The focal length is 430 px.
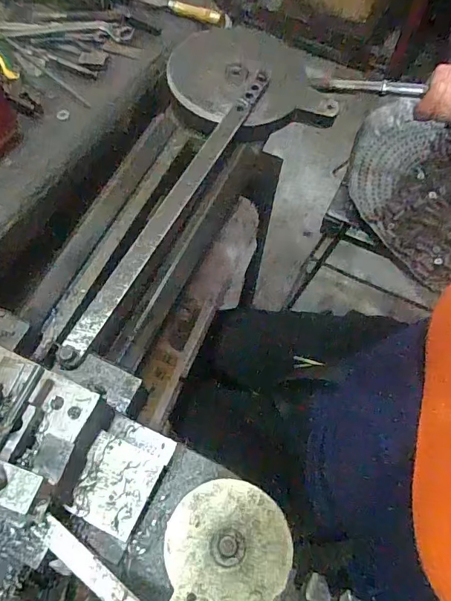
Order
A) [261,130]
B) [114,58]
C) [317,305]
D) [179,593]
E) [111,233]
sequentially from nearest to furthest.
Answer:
[179,593] < [111,233] < [261,130] < [114,58] < [317,305]

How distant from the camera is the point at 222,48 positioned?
59.9 centimetres

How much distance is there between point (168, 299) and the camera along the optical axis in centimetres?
56.1

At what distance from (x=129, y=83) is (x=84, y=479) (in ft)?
1.780

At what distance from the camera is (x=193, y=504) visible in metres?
0.335

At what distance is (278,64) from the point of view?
23.69 inches

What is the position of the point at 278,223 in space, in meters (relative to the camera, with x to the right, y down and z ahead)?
(0.188, -0.271, 1.559)

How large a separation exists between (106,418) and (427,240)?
1.771ft

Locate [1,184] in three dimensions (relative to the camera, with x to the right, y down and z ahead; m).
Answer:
(-0.287, -0.149, 0.548)

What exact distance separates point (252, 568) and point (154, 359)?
0.974 feet

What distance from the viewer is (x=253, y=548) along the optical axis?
1.068ft

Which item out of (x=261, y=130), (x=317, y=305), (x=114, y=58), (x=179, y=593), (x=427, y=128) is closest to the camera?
(x=179, y=593)

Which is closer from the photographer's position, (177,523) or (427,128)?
(177,523)

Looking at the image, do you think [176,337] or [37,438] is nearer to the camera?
[37,438]

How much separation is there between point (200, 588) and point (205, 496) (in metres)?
0.065

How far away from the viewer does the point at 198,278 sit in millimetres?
618

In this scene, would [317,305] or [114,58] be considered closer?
[114,58]

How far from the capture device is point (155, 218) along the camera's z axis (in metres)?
0.479

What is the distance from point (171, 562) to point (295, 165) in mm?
1369

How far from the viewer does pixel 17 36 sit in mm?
667

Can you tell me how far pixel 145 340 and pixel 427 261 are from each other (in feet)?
1.477

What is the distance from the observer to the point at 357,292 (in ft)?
4.571

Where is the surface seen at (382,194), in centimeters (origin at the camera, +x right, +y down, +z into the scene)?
(25.3, -17.1, 72.2)
